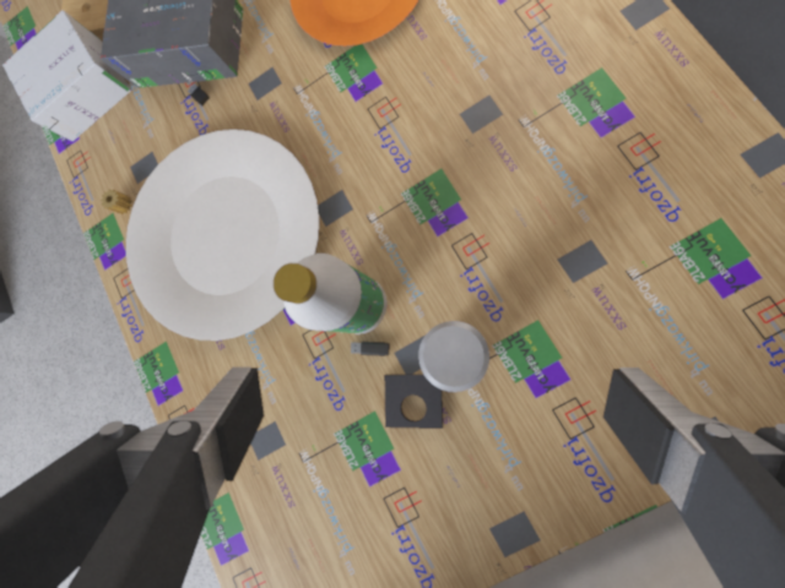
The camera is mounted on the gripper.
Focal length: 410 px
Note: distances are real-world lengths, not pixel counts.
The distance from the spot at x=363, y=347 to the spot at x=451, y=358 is 16.4 centimetres.
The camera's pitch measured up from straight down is 14 deg.
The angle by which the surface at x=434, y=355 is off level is 0 deg.
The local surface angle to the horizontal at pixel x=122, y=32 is 0 deg.
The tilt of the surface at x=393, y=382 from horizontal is 0 deg.
